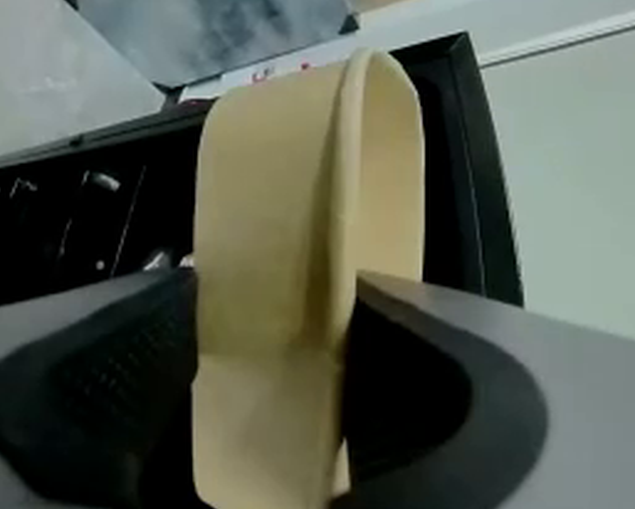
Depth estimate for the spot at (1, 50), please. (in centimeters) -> 67.5 cm.
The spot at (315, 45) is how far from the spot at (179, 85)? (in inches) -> 21.7 in.
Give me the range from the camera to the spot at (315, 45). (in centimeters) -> 96.4 cm.
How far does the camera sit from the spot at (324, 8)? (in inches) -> 32.7 in.
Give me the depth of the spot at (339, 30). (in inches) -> 35.5 in.
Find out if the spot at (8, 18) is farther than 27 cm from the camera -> Yes.
